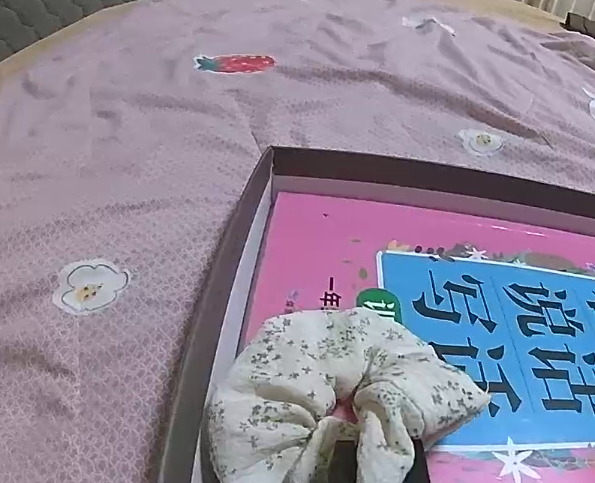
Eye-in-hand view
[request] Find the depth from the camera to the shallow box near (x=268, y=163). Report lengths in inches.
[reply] about 10.3 inches
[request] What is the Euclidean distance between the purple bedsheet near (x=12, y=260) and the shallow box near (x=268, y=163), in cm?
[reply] about 15.0 centimetres
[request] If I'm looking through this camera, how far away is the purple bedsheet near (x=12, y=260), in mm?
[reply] about 208 millimetres
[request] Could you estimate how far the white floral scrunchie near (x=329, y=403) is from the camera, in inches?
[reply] about 5.0 inches
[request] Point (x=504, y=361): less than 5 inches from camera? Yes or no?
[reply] no
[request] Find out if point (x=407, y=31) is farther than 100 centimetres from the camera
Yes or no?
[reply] no
